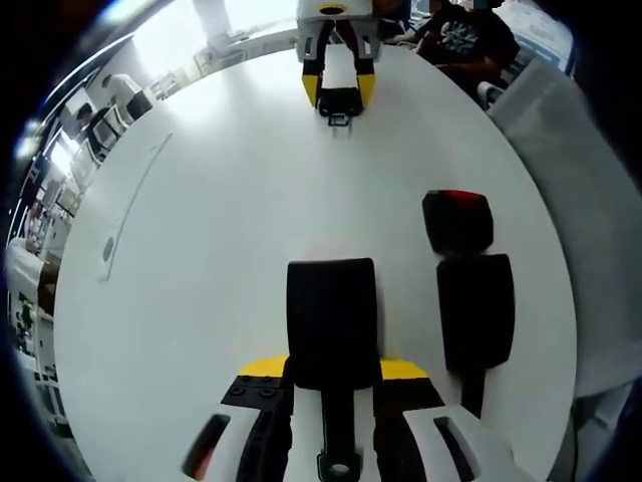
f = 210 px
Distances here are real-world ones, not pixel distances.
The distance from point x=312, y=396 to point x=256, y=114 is 32.4 cm.
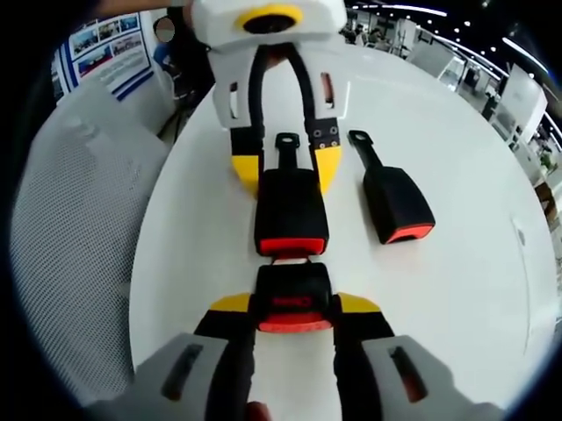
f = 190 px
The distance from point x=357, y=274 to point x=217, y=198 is 14.4 cm.
